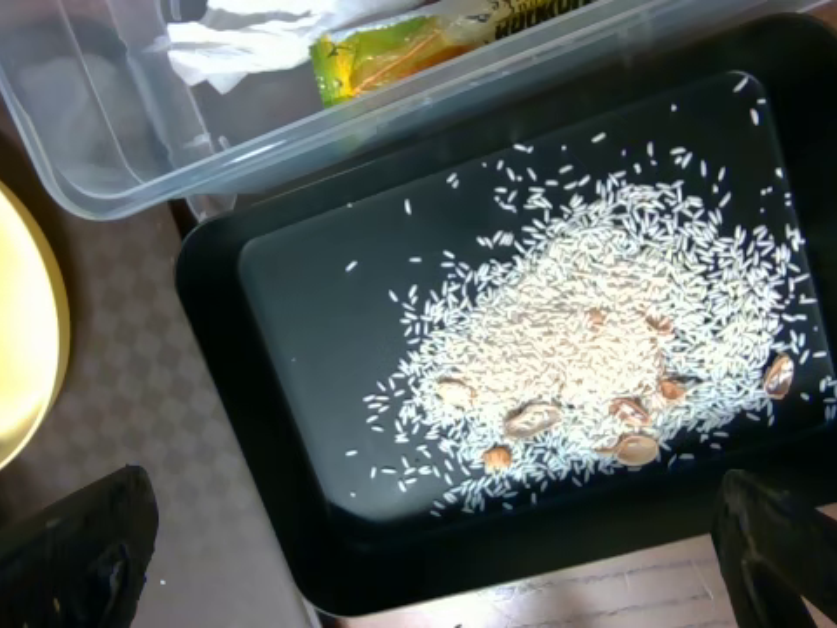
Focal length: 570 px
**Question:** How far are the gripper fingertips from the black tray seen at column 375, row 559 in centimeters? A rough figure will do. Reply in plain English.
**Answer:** The fingertips are 21 centimetres from the black tray seen at column 375, row 559.

